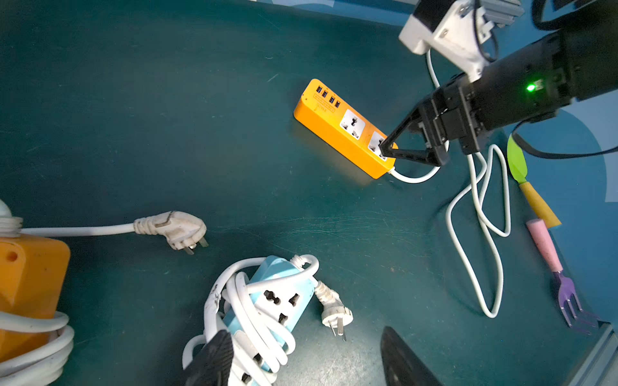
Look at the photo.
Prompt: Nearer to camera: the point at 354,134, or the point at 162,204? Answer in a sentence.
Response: Out of the point at 354,134 and the point at 162,204, closest to the camera is the point at 162,204.

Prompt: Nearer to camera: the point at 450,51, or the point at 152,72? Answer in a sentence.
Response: Out of the point at 450,51 and the point at 152,72, closest to the camera is the point at 450,51.

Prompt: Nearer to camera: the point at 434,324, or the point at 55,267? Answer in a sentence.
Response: Out of the point at 434,324 and the point at 55,267, closest to the camera is the point at 55,267.

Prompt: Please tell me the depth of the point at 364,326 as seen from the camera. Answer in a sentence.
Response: Measured from the camera, the point at 364,326 is 26.8 cm away.

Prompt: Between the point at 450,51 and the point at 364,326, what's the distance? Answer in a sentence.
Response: The Euclidean distance from the point at 450,51 to the point at 364,326 measures 28.6 cm.

